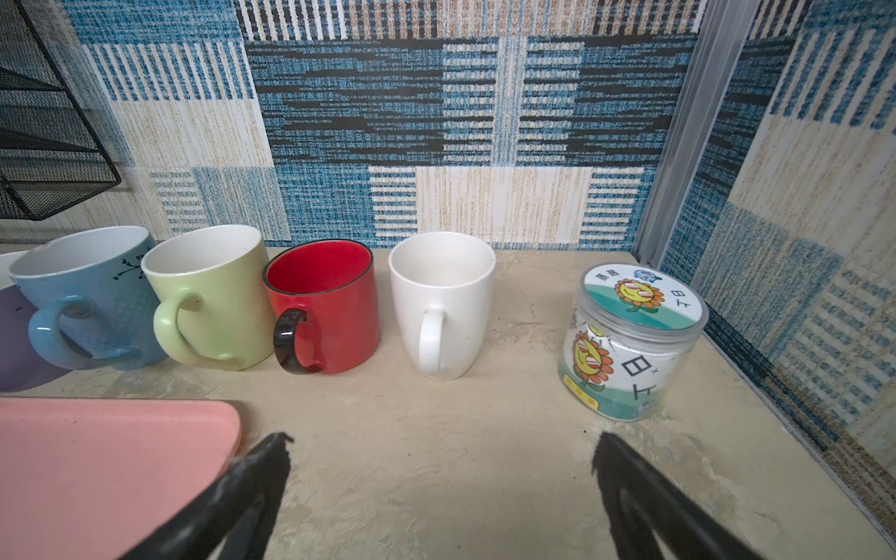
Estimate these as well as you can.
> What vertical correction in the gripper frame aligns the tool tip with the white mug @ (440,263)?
down: 3 centimeters
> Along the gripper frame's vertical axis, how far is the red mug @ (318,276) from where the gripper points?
down: 5 centimeters
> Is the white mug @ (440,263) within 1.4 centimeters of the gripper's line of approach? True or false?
false
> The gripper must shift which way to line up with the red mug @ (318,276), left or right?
left
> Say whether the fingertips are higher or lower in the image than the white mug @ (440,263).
lower
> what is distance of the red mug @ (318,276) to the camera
about 30 centimeters
